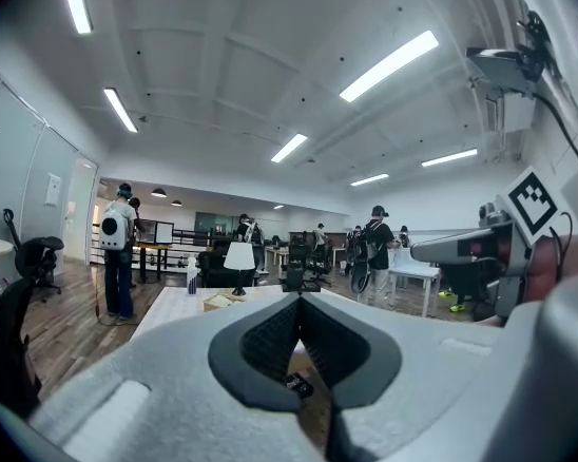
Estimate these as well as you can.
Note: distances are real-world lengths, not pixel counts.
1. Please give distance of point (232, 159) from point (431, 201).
569.2 centimeters
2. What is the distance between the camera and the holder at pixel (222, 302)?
73.1 centimeters
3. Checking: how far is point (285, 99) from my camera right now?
244.2 centimeters
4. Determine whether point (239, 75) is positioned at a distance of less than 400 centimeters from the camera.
yes
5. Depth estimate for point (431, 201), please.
347.9 centimeters
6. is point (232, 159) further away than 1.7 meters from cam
yes
